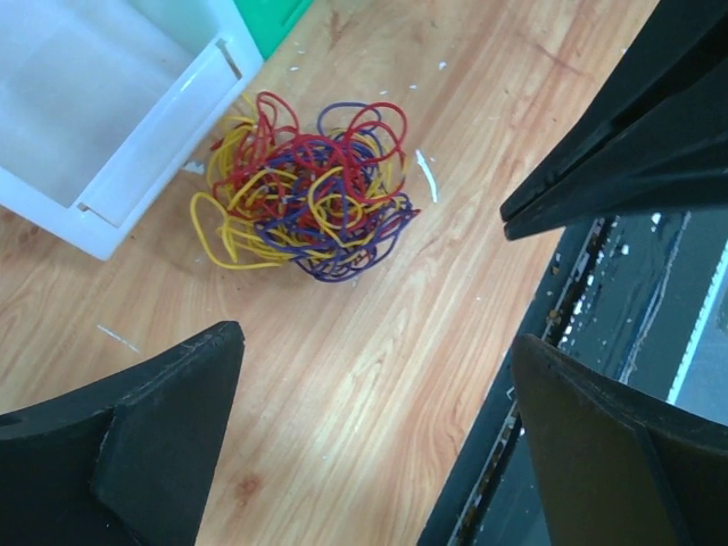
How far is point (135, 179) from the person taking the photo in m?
0.211

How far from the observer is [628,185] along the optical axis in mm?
138

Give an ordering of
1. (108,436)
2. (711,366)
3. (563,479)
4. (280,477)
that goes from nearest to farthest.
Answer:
(108,436) < (563,479) < (280,477) < (711,366)

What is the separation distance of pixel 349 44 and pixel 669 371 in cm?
34.2

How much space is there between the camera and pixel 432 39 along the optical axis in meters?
0.308

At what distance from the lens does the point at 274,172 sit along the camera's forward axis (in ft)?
0.764

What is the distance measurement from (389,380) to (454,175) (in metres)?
0.135

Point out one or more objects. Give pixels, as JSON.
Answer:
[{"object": "cables", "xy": [307, 188]}, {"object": "clear bin", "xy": [58, 102]}]

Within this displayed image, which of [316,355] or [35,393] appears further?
[316,355]

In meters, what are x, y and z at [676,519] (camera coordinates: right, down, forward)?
(0.043, 0.034, 0.065)

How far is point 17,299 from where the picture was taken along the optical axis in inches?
9.00

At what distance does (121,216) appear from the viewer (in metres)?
0.212

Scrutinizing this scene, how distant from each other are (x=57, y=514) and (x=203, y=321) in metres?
0.196

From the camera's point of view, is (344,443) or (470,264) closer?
(344,443)

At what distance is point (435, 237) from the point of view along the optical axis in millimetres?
309

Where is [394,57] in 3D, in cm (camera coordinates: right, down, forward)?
(1.8, -13.1, 29.9)

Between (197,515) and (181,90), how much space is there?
170 mm

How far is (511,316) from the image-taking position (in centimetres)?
33.0
